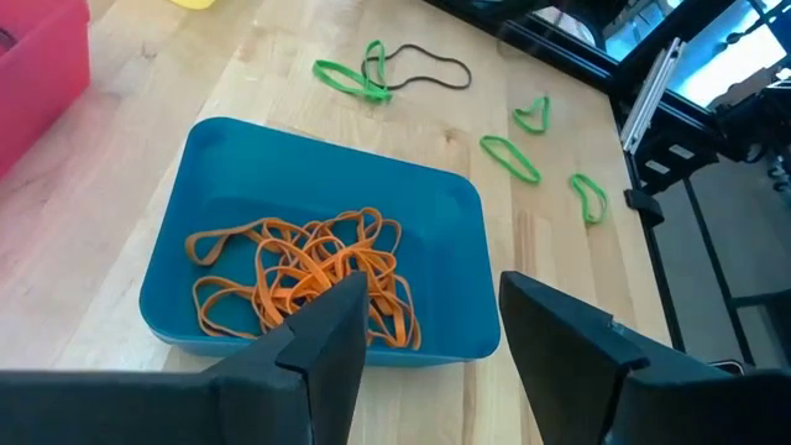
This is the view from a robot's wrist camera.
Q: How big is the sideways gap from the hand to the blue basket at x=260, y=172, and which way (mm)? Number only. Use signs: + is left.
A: 102
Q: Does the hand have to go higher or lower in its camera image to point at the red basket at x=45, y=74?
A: up
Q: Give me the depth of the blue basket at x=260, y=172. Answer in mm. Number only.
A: 262
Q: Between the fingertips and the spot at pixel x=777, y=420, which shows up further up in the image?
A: the fingertips
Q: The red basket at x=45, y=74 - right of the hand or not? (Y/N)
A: N
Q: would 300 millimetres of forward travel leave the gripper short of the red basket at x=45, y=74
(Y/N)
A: N
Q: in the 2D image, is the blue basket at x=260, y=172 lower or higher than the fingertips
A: higher
